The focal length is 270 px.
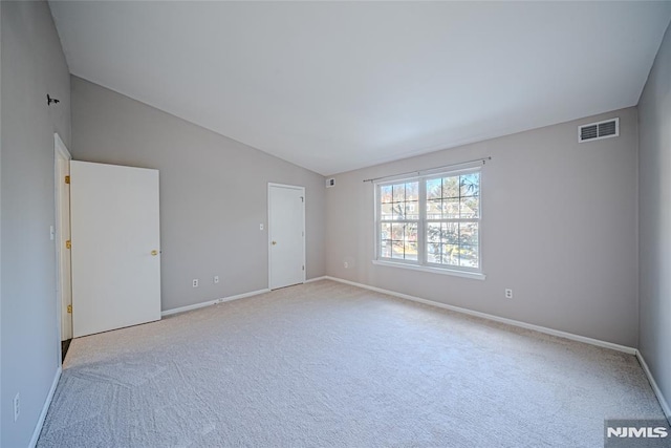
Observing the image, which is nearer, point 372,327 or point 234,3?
point 234,3

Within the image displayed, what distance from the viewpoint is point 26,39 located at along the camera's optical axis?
1.72m

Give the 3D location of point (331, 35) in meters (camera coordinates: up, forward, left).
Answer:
(1.48, 2.15, 0.03)

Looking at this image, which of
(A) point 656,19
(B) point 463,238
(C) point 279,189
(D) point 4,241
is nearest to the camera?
(D) point 4,241

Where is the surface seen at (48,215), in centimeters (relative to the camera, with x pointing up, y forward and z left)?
(6, 212, 222)

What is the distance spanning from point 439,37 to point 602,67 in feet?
4.40

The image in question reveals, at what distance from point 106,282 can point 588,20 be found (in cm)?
505

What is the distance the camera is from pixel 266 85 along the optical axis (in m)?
2.94

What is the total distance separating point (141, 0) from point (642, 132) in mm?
4294

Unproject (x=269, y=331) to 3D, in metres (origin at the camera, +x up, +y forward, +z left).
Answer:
(-1.27, 3.25, 0.78)

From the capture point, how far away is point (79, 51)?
9.17ft

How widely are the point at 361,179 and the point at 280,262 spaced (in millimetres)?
2218

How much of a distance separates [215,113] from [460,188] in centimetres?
358

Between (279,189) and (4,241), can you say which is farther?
(279,189)

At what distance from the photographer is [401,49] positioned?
7.20 feet

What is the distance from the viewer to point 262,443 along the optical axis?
1610 millimetres

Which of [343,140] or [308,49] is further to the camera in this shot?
[343,140]

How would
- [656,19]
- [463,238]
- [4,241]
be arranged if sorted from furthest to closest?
[463,238] → [656,19] → [4,241]

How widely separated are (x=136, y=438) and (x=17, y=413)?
0.59m

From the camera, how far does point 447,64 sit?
2.29 metres

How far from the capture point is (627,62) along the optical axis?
2088mm

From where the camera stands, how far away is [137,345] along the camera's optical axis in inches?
114

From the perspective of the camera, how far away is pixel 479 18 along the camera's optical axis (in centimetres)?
183
